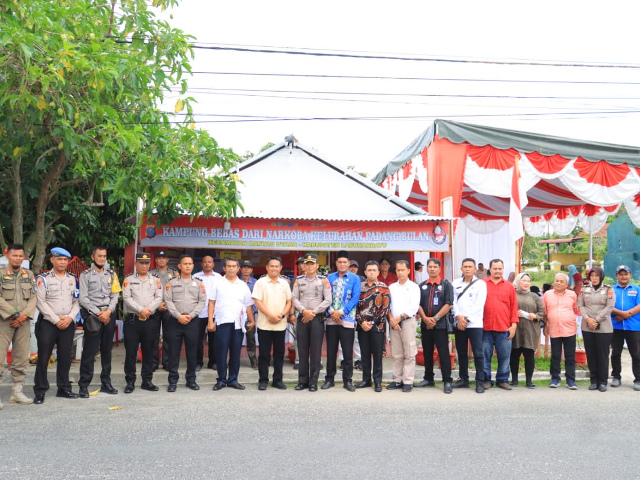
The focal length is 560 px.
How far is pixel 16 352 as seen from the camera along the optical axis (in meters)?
6.52

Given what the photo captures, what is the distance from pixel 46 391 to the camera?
6.67 metres

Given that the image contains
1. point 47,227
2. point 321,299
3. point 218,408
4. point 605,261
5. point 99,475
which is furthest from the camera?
point 605,261

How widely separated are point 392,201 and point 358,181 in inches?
33.3

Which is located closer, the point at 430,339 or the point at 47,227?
the point at 430,339

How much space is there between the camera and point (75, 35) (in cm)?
693

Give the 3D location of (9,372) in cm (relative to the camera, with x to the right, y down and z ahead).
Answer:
(-437, 186, 782)

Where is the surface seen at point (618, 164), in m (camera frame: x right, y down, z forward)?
(6.55, -1.66, 12.56)

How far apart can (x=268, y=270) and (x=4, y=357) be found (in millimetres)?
3263

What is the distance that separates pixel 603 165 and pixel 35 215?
40.0 ft

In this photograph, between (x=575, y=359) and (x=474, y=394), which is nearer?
(x=474, y=394)

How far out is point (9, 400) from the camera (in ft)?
21.0

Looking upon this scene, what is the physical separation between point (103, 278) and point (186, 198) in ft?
5.69

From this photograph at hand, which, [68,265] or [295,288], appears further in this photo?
[68,265]

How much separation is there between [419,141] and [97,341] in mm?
8691

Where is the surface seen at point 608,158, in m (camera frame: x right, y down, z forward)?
(6.32, -1.79, 12.51)

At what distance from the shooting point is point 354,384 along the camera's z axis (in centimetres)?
788

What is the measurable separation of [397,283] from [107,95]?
4.60 metres

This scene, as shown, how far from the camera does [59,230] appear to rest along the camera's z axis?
460 inches

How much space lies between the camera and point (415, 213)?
11.5 m

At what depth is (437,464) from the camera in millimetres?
4456

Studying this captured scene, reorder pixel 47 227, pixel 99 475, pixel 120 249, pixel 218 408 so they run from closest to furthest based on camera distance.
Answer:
pixel 99 475 < pixel 218 408 < pixel 47 227 < pixel 120 249

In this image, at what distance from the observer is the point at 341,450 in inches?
188
